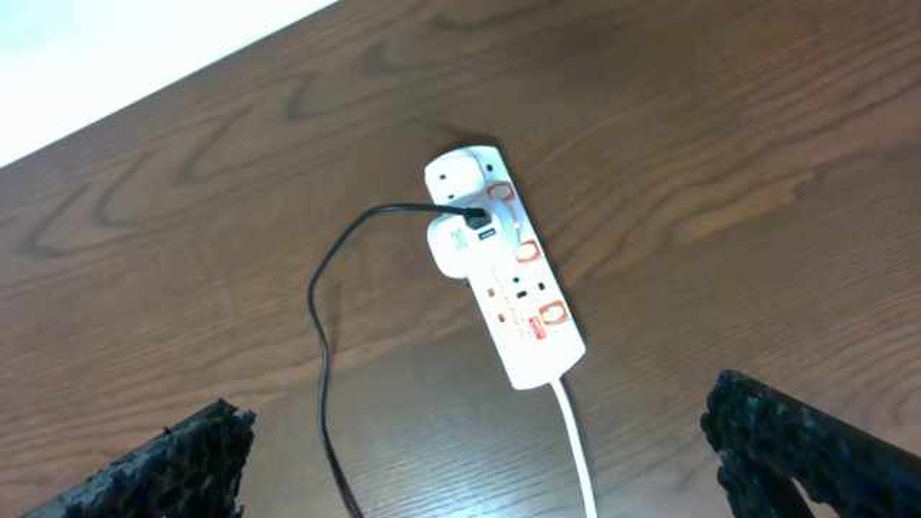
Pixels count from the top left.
The gripper tips — how far from the white adapter located at (487, 251) (meters)?

0.267 m

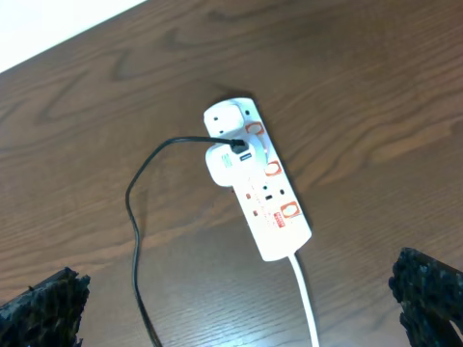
The gripper tips — how far from the white adapter located at (248, 170) (meters)?

0.269 m

